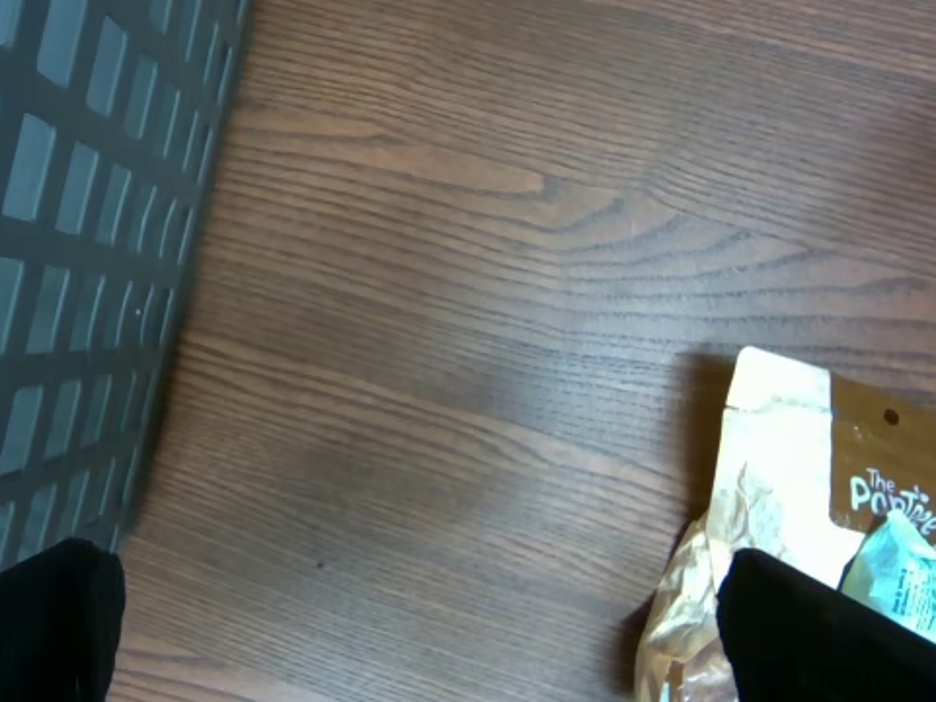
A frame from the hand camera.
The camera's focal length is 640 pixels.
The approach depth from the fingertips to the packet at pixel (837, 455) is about 0.14 metres.
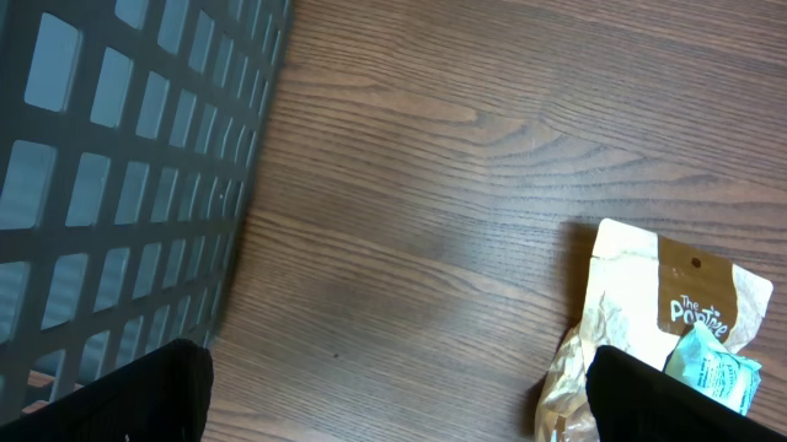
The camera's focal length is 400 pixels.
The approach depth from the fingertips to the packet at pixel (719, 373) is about 0.10 metres.
